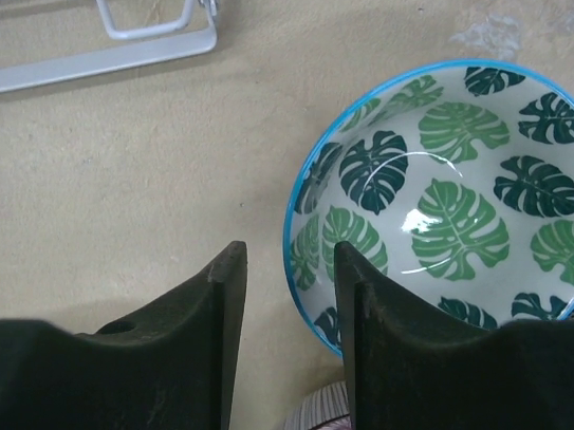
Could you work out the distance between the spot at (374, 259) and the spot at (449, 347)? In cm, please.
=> 15.4 cm
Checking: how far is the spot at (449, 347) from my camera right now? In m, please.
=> 0.043 m
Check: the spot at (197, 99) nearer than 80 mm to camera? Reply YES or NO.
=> NO
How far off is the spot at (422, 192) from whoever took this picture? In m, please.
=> 0.188 m
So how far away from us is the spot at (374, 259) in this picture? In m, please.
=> 0.194 m
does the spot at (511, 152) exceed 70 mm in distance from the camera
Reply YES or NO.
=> YES
